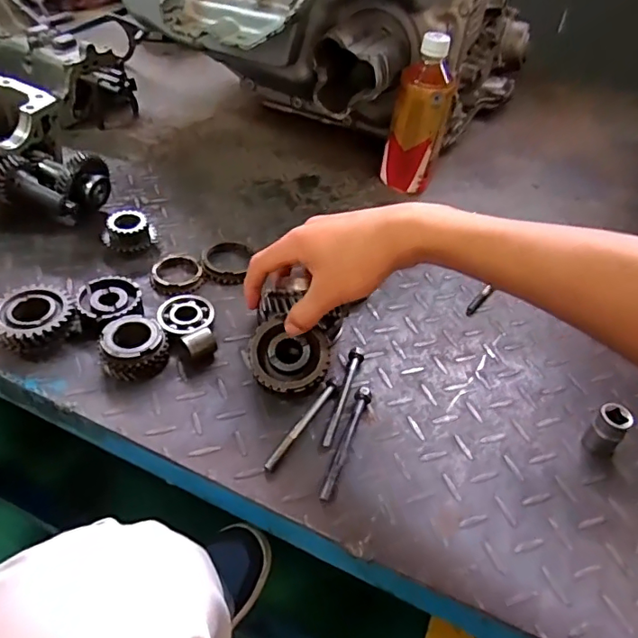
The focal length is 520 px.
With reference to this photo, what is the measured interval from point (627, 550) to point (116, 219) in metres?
0.54

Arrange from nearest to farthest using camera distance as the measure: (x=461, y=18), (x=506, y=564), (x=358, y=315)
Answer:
(x=506, y=564) → (x=358, y=315) → (x=461, y=18)

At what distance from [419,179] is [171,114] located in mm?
407

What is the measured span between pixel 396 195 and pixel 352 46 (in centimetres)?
18.9

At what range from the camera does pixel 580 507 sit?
0.39 metres

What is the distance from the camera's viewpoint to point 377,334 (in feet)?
1.65

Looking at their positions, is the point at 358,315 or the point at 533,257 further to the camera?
the point at 358,315

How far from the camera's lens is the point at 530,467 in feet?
1.34

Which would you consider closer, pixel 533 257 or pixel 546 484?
pixel 533 257

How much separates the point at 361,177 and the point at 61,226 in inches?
14.90

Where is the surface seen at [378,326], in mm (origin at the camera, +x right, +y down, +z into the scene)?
(58, 7, 511)

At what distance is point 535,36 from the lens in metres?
2.17

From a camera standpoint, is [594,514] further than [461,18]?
No

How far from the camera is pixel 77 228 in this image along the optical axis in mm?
587

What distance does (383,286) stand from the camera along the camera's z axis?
1.815ft

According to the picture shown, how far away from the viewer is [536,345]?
0.51 metres

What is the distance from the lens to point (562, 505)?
38.9 centimetres

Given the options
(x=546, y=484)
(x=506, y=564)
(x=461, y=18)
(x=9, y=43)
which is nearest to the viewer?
(x=506, y=564)

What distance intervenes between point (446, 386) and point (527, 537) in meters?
0.14

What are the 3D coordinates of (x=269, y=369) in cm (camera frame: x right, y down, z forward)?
(-4.0, 4.1, 43.0)

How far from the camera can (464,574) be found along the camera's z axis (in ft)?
1.14

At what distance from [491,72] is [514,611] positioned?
34.64 inches

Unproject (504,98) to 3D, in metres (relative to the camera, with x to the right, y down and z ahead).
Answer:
(0.320, -0.380, 0.902)
